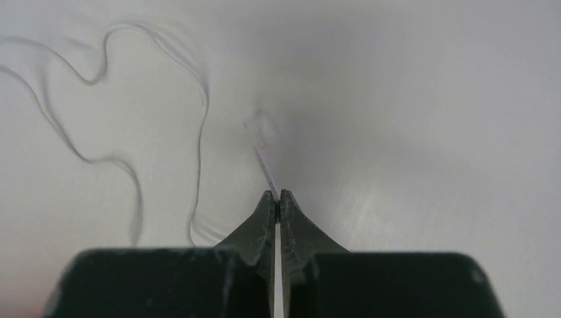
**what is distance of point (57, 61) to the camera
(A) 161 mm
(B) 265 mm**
A

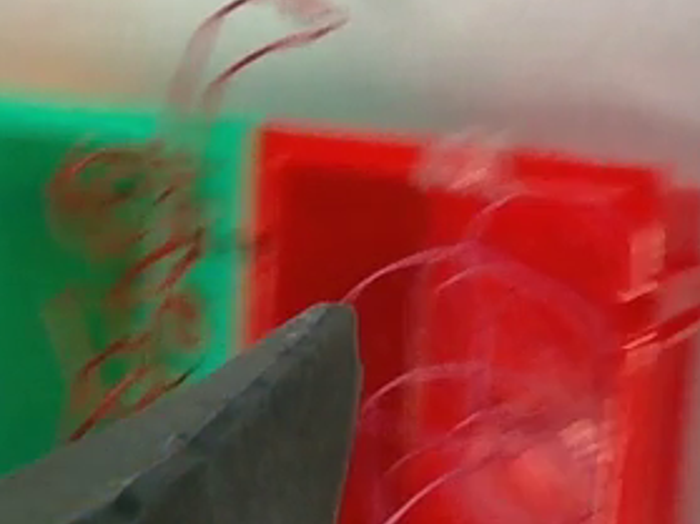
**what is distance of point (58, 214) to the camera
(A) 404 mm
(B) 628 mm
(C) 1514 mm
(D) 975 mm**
A

